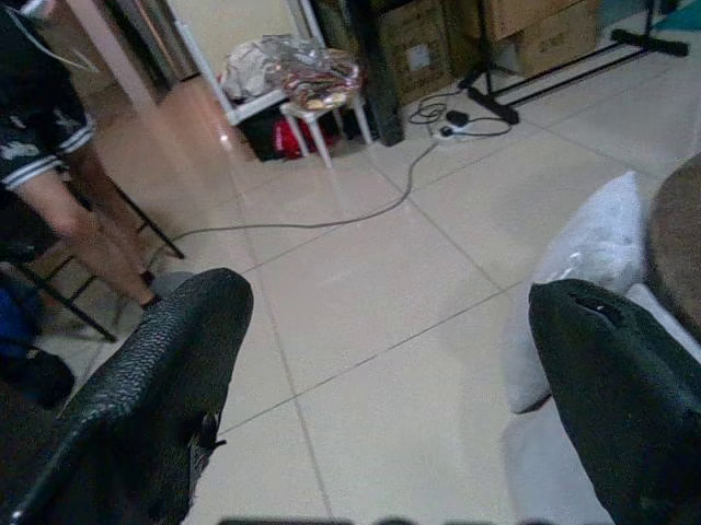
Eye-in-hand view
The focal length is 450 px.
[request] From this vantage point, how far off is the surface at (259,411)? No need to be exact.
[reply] around 107 cm
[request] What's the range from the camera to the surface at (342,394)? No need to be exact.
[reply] around 103 cm
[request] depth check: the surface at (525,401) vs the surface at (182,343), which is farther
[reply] the surface at (525,401)
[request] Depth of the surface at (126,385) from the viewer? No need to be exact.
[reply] around 6 cm
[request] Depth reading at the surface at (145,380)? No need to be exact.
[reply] around 6 cm
